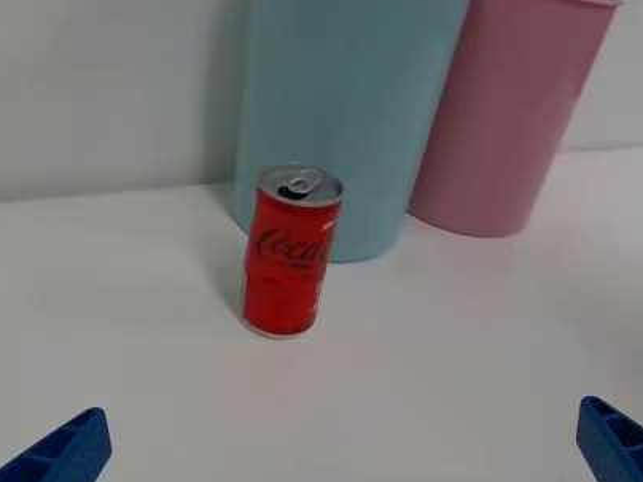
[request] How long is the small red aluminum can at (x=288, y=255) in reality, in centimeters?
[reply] 11 centimeters
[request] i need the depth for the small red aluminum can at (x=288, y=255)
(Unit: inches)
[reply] 15 inches
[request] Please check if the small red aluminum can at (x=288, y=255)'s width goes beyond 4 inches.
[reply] no
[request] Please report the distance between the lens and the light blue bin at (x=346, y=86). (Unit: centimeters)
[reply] 42 centimeters
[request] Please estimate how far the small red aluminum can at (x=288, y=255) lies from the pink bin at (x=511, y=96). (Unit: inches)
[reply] 10 inches
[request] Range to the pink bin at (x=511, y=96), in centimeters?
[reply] 52 centimeters
